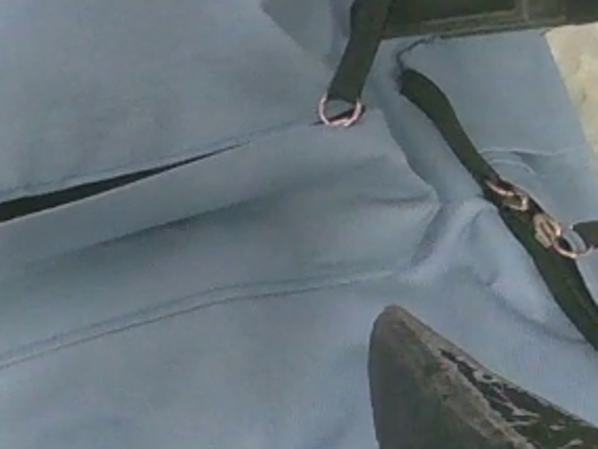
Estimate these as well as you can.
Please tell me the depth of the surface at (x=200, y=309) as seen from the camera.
0.259 m
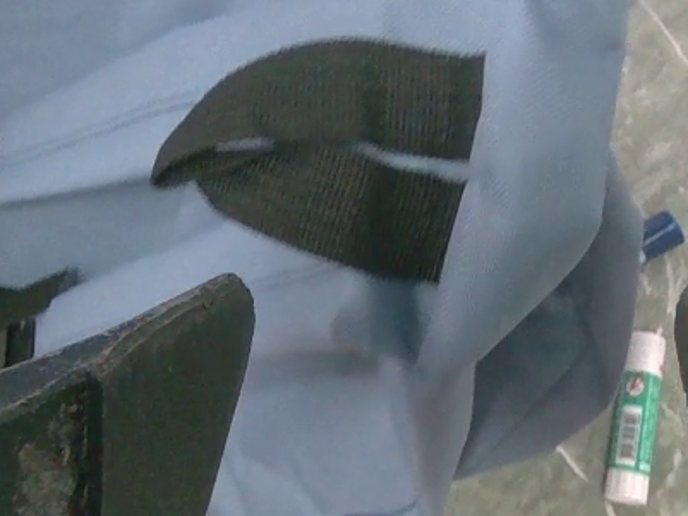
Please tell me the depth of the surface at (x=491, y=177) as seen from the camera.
0.153 m
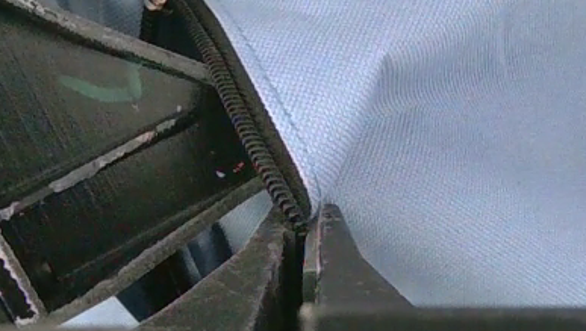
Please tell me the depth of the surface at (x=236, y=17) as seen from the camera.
0.154 m
